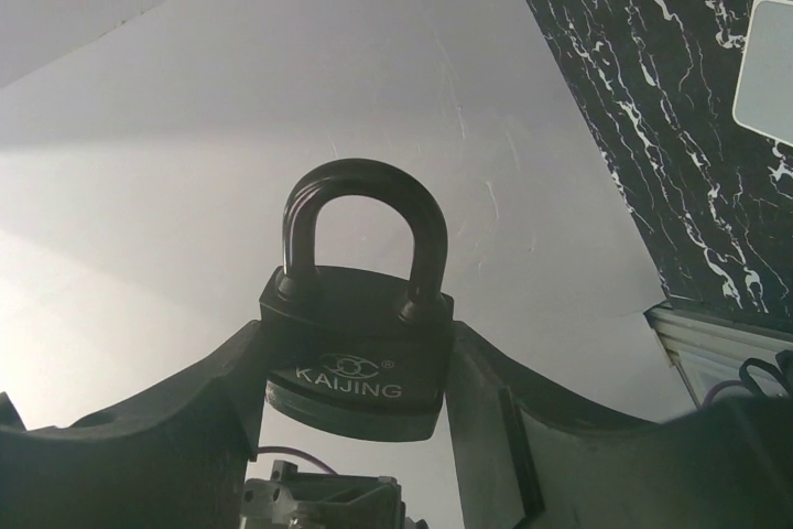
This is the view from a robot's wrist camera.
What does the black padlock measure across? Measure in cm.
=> about 5 cm
